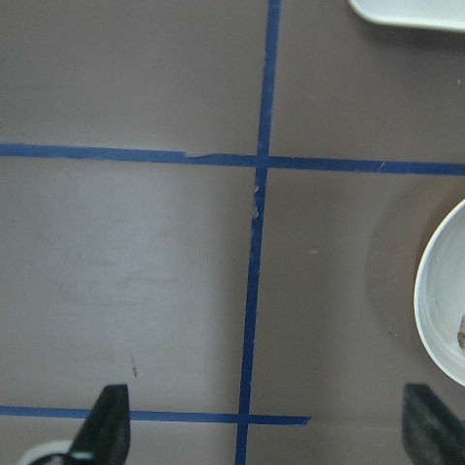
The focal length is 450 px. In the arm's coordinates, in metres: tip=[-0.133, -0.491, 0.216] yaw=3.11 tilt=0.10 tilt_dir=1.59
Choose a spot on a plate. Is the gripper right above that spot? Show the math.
Plate: pixel (443, 275)
Spot straight below the gripper: (240, 244)
Error right in the picture: about 0.178 m
Error up in the picture: about -0.027 m
Picture right, in the arm's axes = (cos(yaw), sin(yaw)) = (cos(3.11), sin(3.11)) = (-1.000, 0.032)
Picture up, in the arm's axes = (-sin(yaw), cos(yaw)) = (-0.032, -1.000)
Move = error right * picture right + error up * picture up = 0.178 * (-1.000, 0.032) + (-0.027) * (-0.032, -1.000) = (-0.177, 0.033) m
New position = tip + move = (-0.133, -0.491) + (-0.177, 0.033) = (-0.310, -0.458) m
Length of the move = sqrt((-0.177)^2 + 0.033^2) = 0.180 m
Lined up (within 0.02 m)? 0.180 >= 0.02, so no
